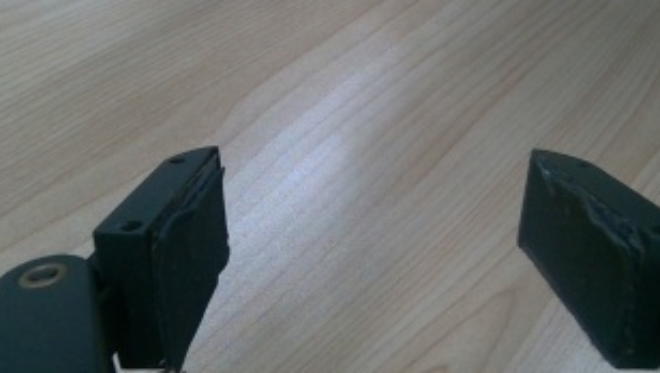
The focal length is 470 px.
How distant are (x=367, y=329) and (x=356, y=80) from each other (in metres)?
0.105

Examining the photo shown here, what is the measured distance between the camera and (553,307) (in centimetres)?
17.0

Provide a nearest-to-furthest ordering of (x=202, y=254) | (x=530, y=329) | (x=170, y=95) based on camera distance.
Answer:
(x=202, y=254), (x=530, y=329), (x=170, y=95)

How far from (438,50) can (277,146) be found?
9.2 cm

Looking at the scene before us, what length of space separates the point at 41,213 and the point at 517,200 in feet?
0.587

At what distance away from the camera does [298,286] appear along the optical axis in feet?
0.538

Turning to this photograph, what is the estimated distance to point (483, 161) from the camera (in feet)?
0.636

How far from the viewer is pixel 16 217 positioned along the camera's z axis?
163mm

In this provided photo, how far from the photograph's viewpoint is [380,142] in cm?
19.2

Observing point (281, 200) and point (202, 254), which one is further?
point (281, 200)

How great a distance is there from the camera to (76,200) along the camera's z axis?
0.168 metres

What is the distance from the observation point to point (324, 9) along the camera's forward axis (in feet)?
0.720

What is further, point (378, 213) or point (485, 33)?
point (485, 33)

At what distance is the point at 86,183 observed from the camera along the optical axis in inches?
6.75

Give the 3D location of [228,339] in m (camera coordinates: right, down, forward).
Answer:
(-0.033, 0.051, 0.154)

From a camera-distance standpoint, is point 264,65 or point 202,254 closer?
point 202,254

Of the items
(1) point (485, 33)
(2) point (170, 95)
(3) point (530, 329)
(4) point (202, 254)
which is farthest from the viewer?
(1) point (485, 33)

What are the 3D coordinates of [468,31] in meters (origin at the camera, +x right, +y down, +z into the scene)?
(0.067, -0.076, 0.224)

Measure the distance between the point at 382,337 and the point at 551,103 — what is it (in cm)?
13.4

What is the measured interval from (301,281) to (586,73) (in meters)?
0.171

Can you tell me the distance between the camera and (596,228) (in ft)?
0.267

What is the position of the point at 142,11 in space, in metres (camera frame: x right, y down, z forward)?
(-0.082, -0.077, 0.207)

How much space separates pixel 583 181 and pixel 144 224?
0.262 feet
